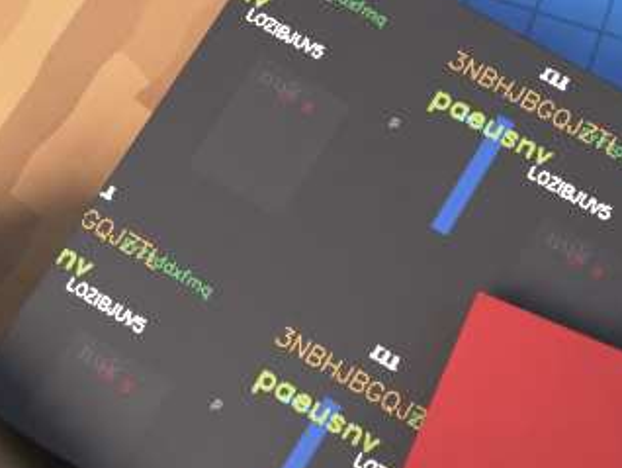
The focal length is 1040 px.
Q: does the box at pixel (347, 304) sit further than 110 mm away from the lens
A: yep
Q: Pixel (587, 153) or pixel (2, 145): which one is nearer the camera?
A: pixel (587, 153)
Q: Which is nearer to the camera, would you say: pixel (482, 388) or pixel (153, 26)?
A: pixel (482, 388)
